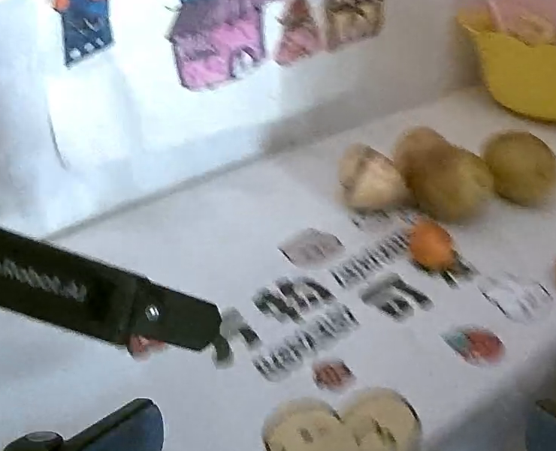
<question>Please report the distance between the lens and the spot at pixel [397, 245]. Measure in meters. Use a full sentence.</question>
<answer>From where the picture was taken, the spot at pixel [397, 245] is about 0.360 meters away.</answer>
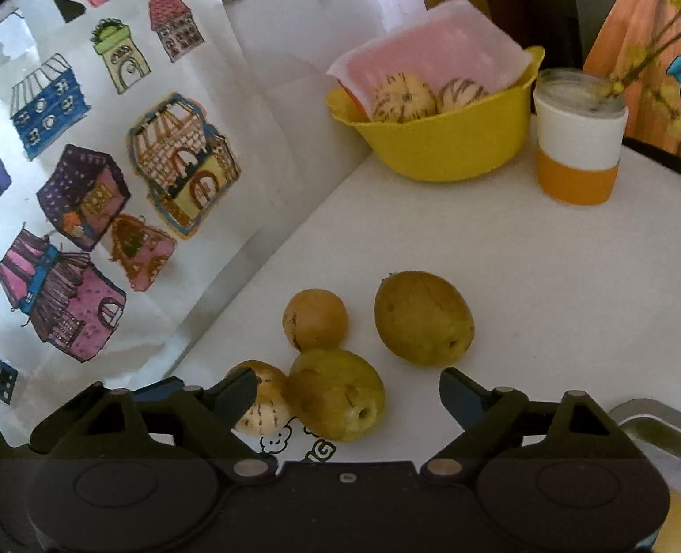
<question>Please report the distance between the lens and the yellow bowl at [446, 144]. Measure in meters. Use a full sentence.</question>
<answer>From where the picture was taken, the yellow bowl at [446, 144] is about 0.237 meters away.</answer>
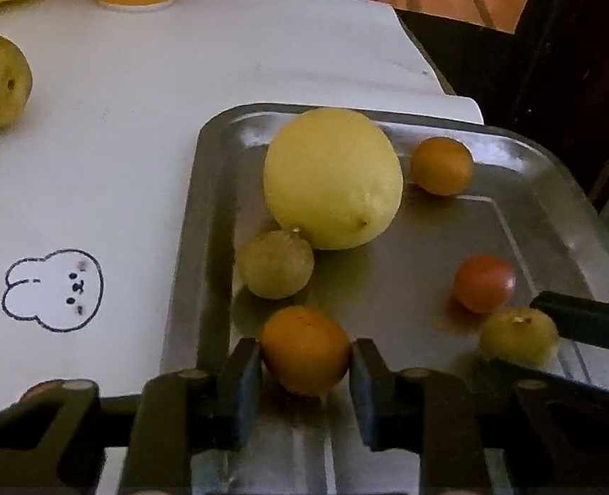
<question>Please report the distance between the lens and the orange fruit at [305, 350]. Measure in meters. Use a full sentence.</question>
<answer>From where the picture was taken, the orange fruit at [305, 350] is about 0.151 meters away.</answer>
